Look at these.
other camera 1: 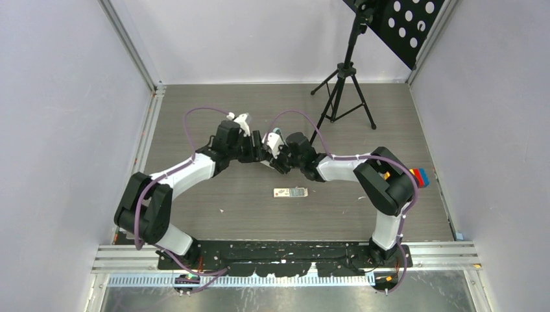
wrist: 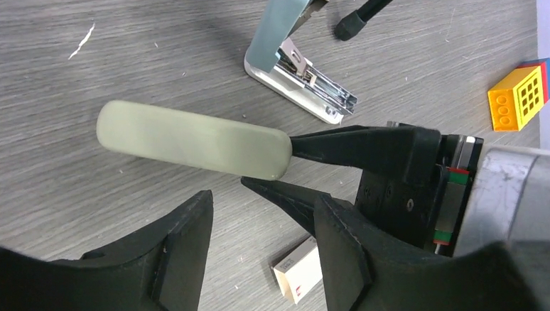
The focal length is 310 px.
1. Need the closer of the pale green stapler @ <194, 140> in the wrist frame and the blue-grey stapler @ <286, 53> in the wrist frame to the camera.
the pale green stapler
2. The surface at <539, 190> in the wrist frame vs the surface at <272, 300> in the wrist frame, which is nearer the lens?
the surface at <539, 190> in the wrist frame
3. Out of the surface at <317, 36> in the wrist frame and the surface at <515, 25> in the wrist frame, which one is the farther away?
the surface at <515, 25> in the wrist frame
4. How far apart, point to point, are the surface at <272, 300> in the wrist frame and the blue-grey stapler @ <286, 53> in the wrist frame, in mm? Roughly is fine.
203mm
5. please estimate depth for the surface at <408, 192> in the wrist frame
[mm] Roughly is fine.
139mm
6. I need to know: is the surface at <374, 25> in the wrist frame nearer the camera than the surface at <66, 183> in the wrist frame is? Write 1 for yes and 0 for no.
0
